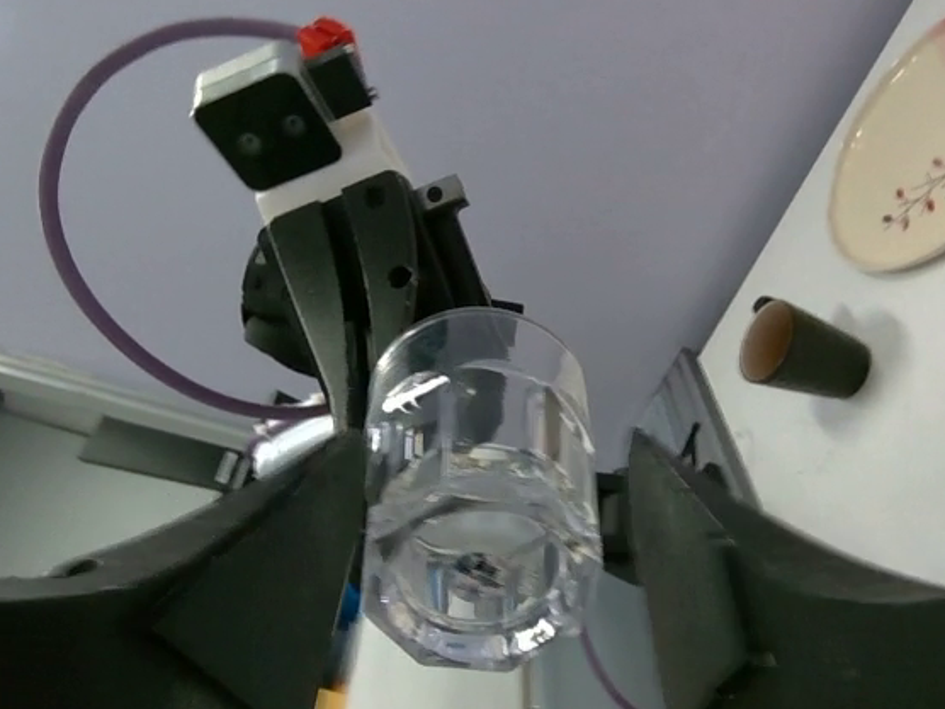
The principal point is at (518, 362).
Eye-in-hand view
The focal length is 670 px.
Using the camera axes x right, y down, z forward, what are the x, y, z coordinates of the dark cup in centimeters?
(20.3, -0.9, 49.0)

